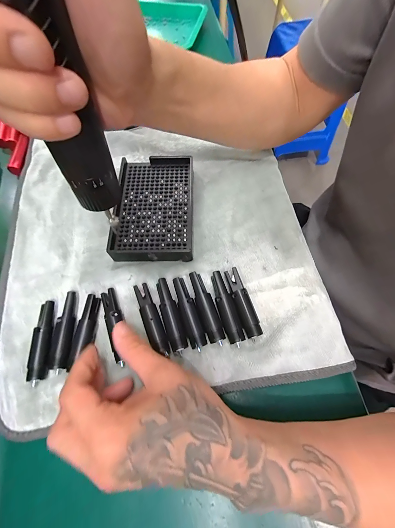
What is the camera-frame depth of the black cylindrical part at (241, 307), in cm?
23.3
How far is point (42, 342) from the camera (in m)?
0.21
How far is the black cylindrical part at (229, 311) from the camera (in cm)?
22.9
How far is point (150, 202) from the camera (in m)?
0.27
